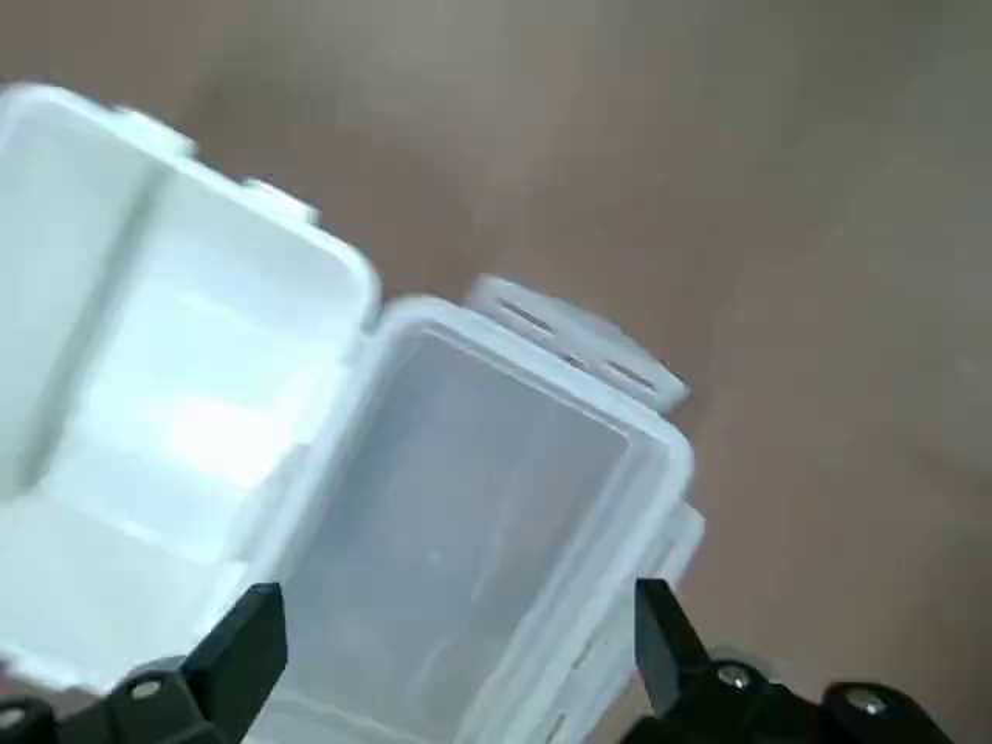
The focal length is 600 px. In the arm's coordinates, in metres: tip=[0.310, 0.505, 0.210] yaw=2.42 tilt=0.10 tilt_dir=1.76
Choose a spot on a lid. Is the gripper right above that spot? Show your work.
Lid: pixel (465, 496)
Where the gripper would land: (458, 409)
Error right in the picture ≈ 0.004 m
Error up in the picture ≈ -0.054 m
Picture right, in the arm's axes = (cos(yaw), sin(yaw)) = (cos(2.42), sin(2.42)) = (-0.751, 0.661)
Picture up, in the arm's axes = (-sin(yaw), cos(yaw)) = (-0.661, -0.751)
Move = error right × picture right + error up × picture up = 0.004 × (-0.751, 0.661) + (-0.054) × (-0.661, -0.751) = (0.033, 0.043) m
New position = tip + move = (0.310, 0.505) + (0.033, 0.043) = (0.343, 0.548) m
Length of the move = √(0.033² + 0.043²) = 0.054 m
Lined up (within 0.02 m)? 0.054 ≥ 0.02, so no
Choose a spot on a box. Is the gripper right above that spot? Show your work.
Box: pixel (171, 402)
Where the gripper would land: (458, 409)
Error right in the picture ≈ -0.160 m
Error up in the picture ≈ 0.010 m
Picture right, in the arm's axes = (cos(yaw), sin(yaw)) = (cos(2.42), sin(2.42)) = (-0.751, 0.661)
Picture up, in the arm's axes = (-sin(yaw), cos(yaw)) = (-0.661, -0.751)
Move = error right × picture right + error up × picture up = -0.160 × (-0.751, 0.661) + 0.010 × (-0.661, -0.751) = (0.114, -0.113) m
New position = tip + move = (0.310, 0.505) + (0.114, -0.113) = (0.424, 0.392) m
Length of the move = √(0.114² + (-0.113)²) = 0.161 m
Lined up (within 0.02 m)? 0.161 ≥ 0.02, so no
